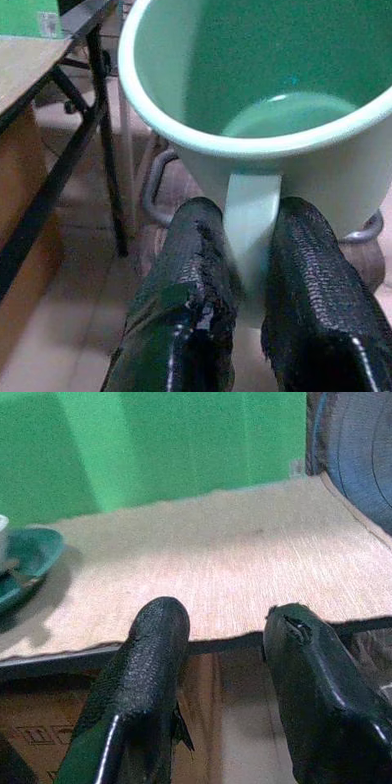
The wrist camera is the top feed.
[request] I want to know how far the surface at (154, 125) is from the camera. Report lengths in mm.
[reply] 88 mm
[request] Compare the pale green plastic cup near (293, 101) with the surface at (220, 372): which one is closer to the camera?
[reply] The surface at (220, 372)
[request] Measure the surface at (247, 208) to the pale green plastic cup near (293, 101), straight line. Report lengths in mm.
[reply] 94 mm
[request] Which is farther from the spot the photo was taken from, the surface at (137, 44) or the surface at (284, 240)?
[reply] The surface at (137, 44)
